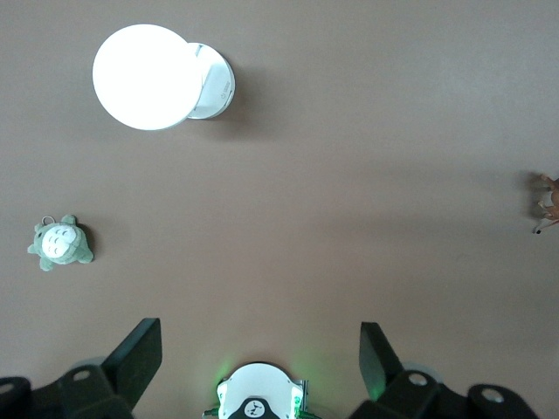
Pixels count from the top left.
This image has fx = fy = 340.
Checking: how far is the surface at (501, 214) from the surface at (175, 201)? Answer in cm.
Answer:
61.2cm
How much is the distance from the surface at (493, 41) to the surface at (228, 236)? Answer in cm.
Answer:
56.6cm
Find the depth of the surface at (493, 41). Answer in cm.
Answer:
54.9cm
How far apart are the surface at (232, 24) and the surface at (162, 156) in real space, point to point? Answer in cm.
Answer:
25.7cm
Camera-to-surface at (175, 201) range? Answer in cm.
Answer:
64.1cm
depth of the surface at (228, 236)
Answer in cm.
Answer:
65.7cm
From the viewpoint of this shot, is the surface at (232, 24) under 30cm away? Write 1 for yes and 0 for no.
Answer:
0
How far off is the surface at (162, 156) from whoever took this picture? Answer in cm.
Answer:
61.9cm
